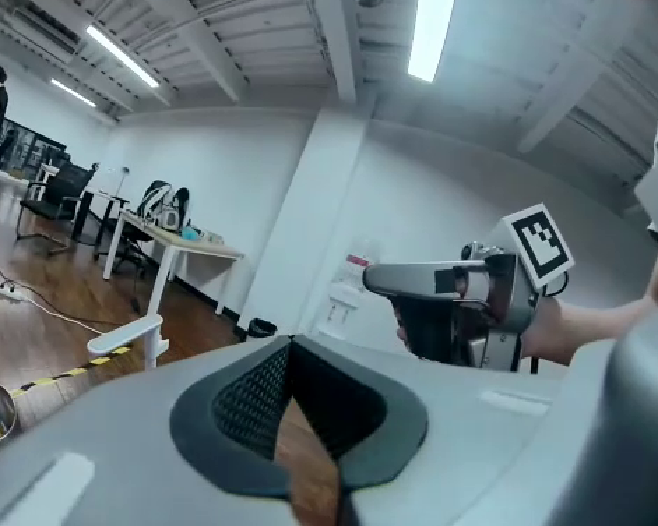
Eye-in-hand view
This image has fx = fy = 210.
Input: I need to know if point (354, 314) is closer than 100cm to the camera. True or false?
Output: false
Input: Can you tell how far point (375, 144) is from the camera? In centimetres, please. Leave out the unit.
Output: 201.7
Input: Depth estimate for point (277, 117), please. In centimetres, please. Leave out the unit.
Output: 223.9
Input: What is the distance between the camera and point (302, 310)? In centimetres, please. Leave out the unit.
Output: 195.8
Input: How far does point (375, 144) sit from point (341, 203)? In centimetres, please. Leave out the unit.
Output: 78.1
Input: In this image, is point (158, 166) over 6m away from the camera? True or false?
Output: false
